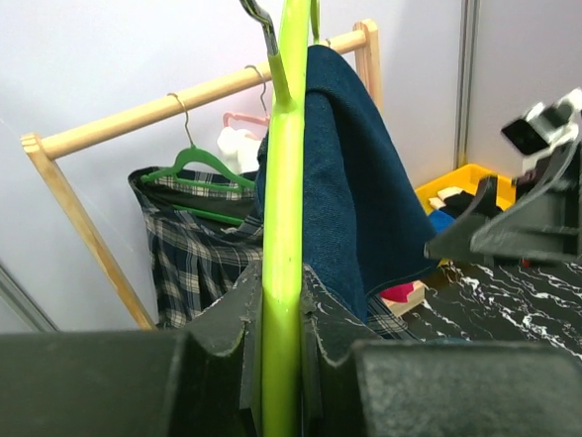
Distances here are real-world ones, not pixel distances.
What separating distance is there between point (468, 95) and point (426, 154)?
0.192 meters

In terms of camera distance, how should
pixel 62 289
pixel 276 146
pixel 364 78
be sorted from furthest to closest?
1. pixel 62 289
2. pixel 364 78
3. pixel 276 146

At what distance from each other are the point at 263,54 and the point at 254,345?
0.790 m

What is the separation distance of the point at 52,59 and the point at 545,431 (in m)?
0.785

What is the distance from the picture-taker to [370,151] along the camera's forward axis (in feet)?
0.988

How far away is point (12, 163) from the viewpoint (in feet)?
2.221

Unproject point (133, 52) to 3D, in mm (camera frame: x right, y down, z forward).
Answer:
(-280, -295, 681)

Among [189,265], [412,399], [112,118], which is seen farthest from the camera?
[189,265]

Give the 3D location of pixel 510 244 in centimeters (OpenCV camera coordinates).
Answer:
(17.8, 2.1, 31.2)

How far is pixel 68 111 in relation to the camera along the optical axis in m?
0.679

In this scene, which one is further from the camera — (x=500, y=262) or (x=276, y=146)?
(x=500, y=262)

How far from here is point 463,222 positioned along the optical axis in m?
0.410

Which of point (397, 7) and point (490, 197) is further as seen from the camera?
point (397, 7)

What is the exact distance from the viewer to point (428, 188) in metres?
1.152

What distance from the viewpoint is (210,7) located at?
70.4 cm

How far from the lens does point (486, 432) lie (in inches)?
1.16

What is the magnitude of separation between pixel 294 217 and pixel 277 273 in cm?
1.8

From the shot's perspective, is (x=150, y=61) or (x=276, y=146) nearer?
(x=276, y=146)

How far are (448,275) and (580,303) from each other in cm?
25.9

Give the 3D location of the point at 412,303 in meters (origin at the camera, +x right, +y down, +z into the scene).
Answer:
(0.270, 0.190, 0.856)

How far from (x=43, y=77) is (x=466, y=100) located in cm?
101.4

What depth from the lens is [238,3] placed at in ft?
2.363

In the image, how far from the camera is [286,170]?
0.408 feet
